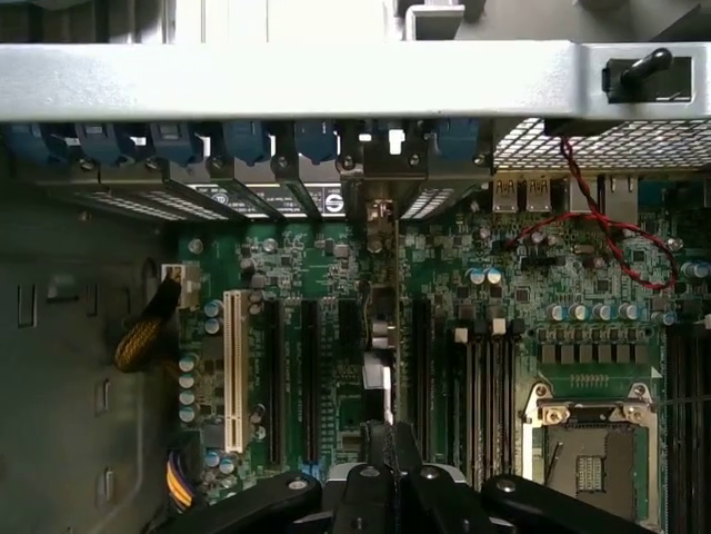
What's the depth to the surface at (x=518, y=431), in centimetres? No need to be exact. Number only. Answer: 25
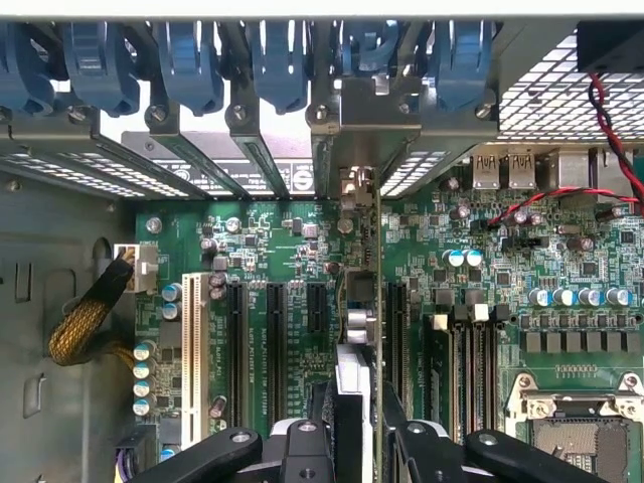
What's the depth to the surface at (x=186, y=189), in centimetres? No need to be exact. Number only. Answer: 18
